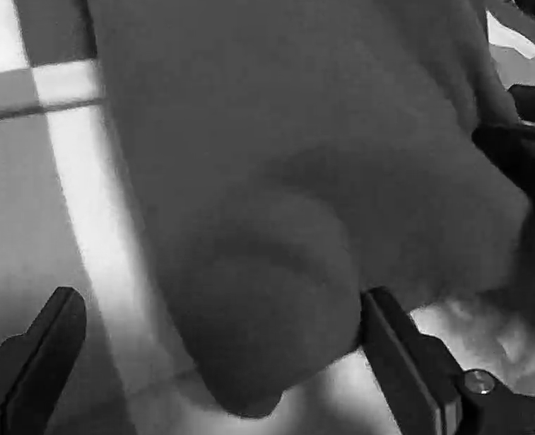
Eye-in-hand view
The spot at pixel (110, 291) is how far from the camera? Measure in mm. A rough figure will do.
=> 131 millimeters.
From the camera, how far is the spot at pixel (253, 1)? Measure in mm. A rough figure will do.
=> 133 millimeters or so.
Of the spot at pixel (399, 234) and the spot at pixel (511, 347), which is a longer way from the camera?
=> Farther: the spot at pixel (511, 347)
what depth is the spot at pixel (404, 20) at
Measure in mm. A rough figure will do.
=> About 151 millimeters from the camera.
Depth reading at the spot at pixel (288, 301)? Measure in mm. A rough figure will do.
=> 114 millimeters.
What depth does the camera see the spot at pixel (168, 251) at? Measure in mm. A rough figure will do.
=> The spot at pixel (168, 251) sits about 122 millimeters away.
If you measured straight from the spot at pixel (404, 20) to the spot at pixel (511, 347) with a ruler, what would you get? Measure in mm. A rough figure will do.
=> Close to 149 millimeters.
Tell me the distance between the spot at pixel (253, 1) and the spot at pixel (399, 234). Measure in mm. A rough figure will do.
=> 91 millimeters or so.
